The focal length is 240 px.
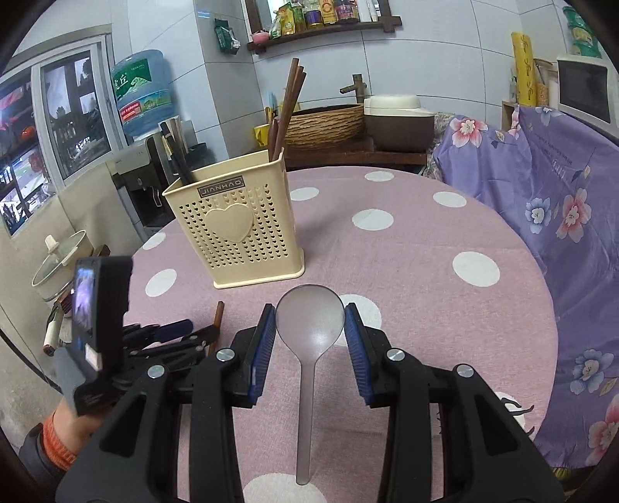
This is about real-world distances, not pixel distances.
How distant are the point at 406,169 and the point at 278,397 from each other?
75.9 cm

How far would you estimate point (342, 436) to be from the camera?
0.149 meters

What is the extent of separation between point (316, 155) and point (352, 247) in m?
0.545

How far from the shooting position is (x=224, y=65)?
0.794 meters

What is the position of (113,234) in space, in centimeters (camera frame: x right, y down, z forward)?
(-93.9, -7.3, 85.0)

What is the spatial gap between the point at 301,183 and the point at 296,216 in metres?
0.166

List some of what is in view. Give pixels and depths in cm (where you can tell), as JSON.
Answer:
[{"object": "basket", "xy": [328, 124], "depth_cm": 74.0}, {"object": "purple floral cover", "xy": [561, 217]}, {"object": "translucent grey spoon", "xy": [309, 321], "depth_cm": 12.1}, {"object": "chopstick", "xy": [218, 321]}]

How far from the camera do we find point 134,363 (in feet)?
0.386

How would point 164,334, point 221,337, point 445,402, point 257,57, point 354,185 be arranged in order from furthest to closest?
1. point 257,57
2. point 354,185
3. point 221,337
4. point 164,334
5. point 445,402

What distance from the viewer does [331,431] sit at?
154mm

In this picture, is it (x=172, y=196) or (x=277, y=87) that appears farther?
(x=277, y=87)

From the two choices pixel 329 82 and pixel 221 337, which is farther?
pixel 329 82

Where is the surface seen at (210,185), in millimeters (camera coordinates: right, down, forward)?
(-103, -67, 226)

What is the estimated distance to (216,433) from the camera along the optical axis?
4.4cm

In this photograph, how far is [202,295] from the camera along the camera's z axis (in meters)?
0.315

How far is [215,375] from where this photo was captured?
0.220 ft

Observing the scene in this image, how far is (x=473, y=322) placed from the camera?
203 mm

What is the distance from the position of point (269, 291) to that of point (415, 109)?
660 millimetres
